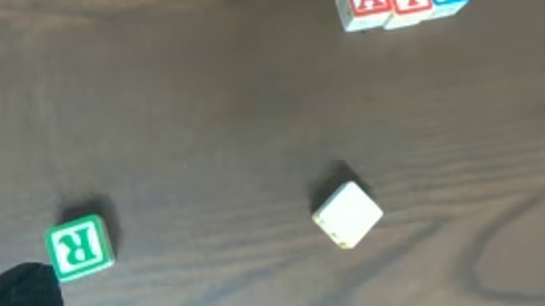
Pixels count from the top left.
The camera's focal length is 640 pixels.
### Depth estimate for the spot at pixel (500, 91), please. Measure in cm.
About 46.8 centimeters.

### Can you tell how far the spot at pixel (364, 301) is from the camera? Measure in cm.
About 43.2 centimeters.

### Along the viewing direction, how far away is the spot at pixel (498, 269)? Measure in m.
About 0.447 meters.

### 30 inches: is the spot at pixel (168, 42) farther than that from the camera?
No.

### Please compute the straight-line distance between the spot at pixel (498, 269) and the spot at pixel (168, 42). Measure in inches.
About 10.9 inches.

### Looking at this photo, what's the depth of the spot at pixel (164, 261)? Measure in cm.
About 42.1 centimeters.

